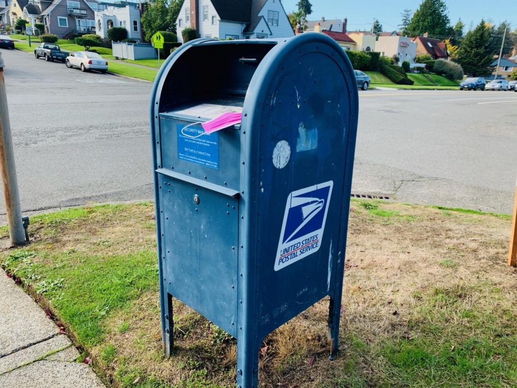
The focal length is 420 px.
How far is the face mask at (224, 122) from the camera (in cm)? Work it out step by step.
Edges: (202, 128), (242, 114)
Physical span ≈ 19.3 cm
Apparent span = √((242 - 202)² + (128 - 114)²) = 42 px
Depth = focal length · physical span / apparent span = 420 · 19.3 / 42 = 193.0 cm
